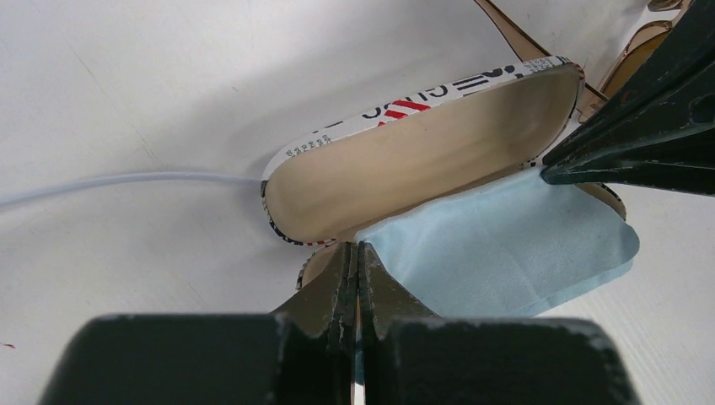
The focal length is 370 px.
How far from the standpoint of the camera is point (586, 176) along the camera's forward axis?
0.533ft

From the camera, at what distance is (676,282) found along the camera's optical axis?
0.23 meters

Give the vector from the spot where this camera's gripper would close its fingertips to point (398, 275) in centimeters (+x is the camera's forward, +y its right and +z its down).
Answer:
(0.7, 1.7, 1.1)

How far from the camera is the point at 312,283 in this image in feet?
0.33

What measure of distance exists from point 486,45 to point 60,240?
0.24 metres

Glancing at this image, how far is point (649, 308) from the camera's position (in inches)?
9.05

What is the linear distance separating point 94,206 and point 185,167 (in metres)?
0.04

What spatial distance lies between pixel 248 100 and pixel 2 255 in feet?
0.42

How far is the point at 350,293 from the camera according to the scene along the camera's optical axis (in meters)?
0.09

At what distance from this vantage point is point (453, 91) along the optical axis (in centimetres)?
15.1

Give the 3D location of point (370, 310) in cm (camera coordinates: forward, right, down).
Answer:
(7.9, 0.2, 2.3)

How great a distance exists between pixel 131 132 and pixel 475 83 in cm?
15.7

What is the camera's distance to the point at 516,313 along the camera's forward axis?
14.8cm

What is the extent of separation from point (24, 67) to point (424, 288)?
7.83 inches

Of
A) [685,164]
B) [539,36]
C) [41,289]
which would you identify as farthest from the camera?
[539,36]

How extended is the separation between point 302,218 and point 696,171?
0.16m

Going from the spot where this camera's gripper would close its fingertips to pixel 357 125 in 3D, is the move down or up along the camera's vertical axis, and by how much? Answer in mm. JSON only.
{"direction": "up", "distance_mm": 50}

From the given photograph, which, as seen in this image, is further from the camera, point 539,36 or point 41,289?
point 539,36

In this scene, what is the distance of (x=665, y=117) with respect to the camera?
0.12m

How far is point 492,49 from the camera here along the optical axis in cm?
20.6

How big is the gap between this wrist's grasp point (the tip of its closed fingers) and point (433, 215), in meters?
0.04

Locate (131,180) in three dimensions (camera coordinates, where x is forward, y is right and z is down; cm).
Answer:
(16.9, -10.8, -1.2)

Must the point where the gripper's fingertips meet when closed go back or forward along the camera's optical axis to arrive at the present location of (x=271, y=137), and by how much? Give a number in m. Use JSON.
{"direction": "forward", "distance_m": 0.034}

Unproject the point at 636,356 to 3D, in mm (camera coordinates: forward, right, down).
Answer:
(228, 173, 95)

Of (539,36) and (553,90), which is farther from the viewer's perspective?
(539,36)

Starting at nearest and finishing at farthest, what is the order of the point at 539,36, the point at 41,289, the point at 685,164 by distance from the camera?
the point at 685,164
the point at 41,289
the point at 539,36

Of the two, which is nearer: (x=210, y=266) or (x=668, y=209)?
(x=210, y=266)
